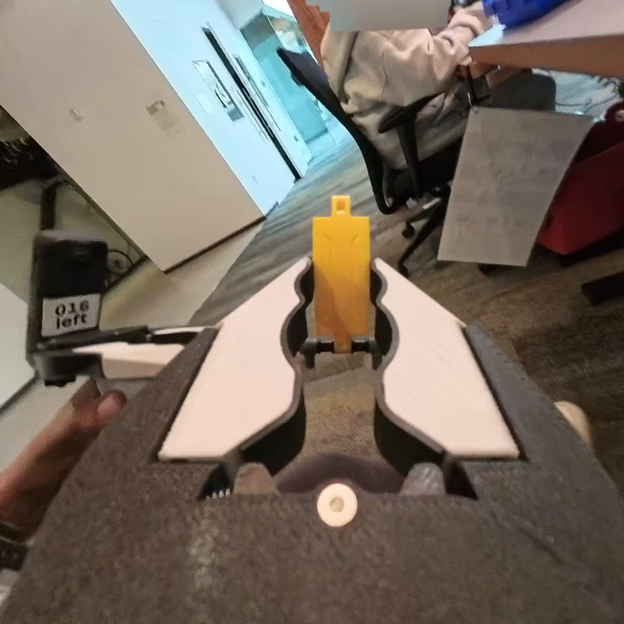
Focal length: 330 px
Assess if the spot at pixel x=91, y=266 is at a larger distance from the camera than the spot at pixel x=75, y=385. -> nope
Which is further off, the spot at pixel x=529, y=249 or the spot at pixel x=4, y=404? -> the spot at pixel x=4, y=404
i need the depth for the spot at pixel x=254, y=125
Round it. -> 495 cm
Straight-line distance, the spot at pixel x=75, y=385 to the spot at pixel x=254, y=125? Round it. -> 403 cm
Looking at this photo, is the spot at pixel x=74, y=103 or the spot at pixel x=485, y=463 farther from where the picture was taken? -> the spot at pixel x=74, y=103
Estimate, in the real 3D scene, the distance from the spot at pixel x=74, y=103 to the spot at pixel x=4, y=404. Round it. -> 332 cm
